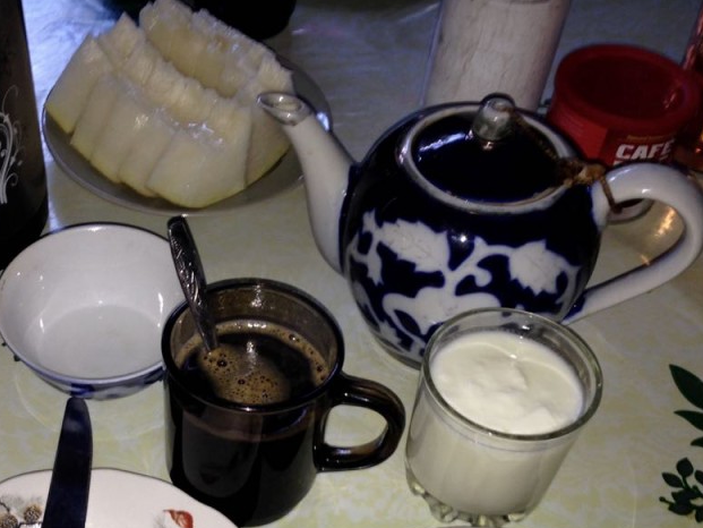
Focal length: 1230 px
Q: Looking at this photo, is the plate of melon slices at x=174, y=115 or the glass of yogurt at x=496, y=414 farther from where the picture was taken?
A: The plate of melon slices
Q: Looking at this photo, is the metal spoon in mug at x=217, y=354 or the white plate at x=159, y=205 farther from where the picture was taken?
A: The white plate
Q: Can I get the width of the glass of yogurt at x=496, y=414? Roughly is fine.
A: Roughly 0.07 metres
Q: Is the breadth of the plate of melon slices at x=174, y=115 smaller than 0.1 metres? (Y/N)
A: N
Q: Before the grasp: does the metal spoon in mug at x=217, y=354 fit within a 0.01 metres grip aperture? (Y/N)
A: N
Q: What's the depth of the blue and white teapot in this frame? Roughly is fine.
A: Roughly 0.53 metres
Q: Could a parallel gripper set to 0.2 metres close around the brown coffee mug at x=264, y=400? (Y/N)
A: Y
